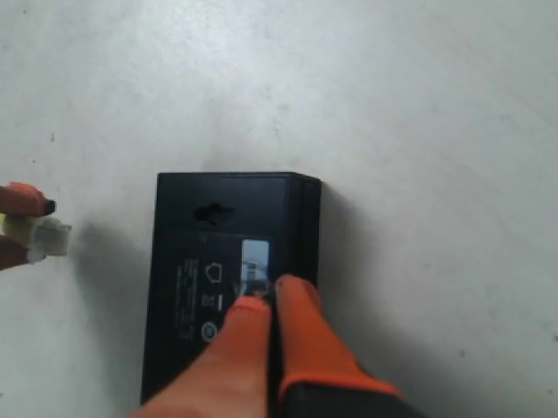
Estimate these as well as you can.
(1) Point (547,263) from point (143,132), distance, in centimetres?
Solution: ~15.0 centimetres
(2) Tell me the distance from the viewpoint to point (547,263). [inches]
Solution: ~4.6 inches
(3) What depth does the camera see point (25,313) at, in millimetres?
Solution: ~219 millimetres
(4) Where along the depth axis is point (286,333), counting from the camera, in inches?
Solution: ~3.5 inches
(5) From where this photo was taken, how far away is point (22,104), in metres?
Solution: ~0.230 metres
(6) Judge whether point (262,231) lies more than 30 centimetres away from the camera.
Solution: No
